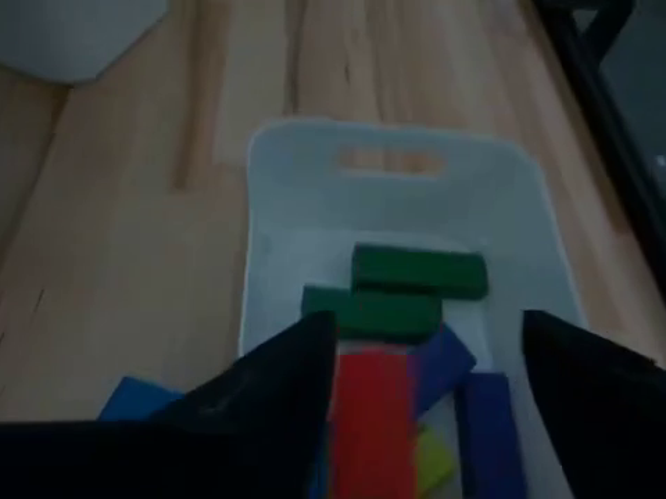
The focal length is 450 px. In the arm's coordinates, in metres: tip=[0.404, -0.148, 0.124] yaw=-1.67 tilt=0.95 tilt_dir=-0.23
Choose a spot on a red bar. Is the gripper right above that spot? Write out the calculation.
Red bar: pixel (372, 402)
Where the gripper would land: (372, 417)
Gap right in the picture: about 0.000 m
Gap up in the picture: about 0.007 m
Picture right, in the arm's axes = (cos(yaw), sin(yaw)) = (cos(-1.67), sin(-1.67)) = (-0.099, -0.995)
Picture up, in the arm's axes = (-sin(yaw), cos(yaw)) = (0.995, -0.099)
Move = gap right * picture right + gap up * picture up = 0.000 * (-0.099, -0.995) + 0.007 * (0.995, -0.099) = (0.007, -0.001) m
New position = tip + move = (0.404, -0.148) + (0.007, -0.001) = (0.411, -0.149) m
Distance to move = sqrt(0.007^2 + (-0.001)^2) = 0.007 m
Lined up (within 0.02 m)? 0.007 < 0.02, so yes
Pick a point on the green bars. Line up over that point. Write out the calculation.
Green bars: pixel (412, 283)
Where the gripper would land: (372, 417)
Gap right in the picture: about 0.024 m
Gap up in the picture: about 0.076 m
Picture right, in the arm's axes = (cos(yaw), sin(yaw)) = (cos(-1.67), sin(-1.67)) = (-0.099, -0.995)
Picture up, in the arm's axes = (-sin(yaw), cos(yaw)) = (0.995, -0.099)
Move = gap right * picture right + gap up * picture up = 0.024 * (-0.099, -0.995) + 0.076 * (0.995, -0.099) = (0.073, -0.031) m
New position = tip + move = (0.404, -0.148) + (0.073, -0.031) = (0.477, -0.179) m
Distance to move = sqrt(0.073^2 + (-0.031)^2) = 0.079 m
Lined up before the move (within 0.02 m)? 0.079 >= 0.02, so no
